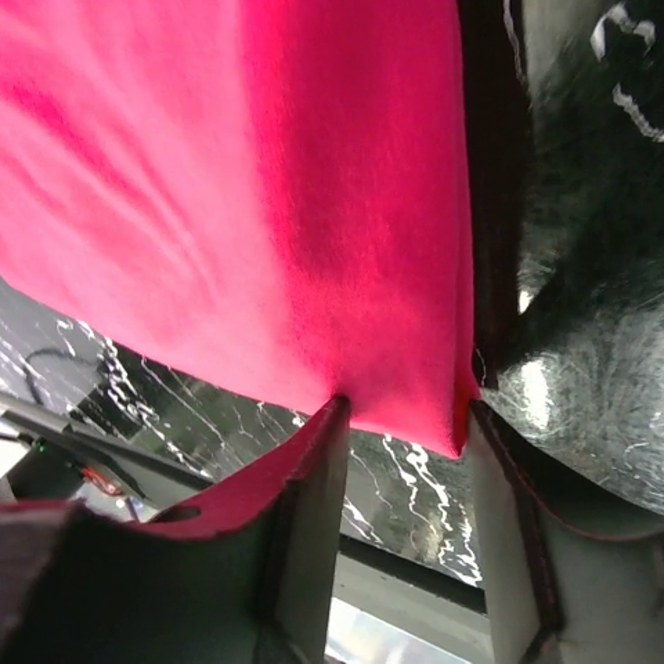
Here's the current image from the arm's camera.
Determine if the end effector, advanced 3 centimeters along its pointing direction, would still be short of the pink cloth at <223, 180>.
no
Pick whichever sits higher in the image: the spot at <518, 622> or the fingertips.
the fingertips
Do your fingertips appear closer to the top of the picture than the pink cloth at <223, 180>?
no
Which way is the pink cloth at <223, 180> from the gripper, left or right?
left
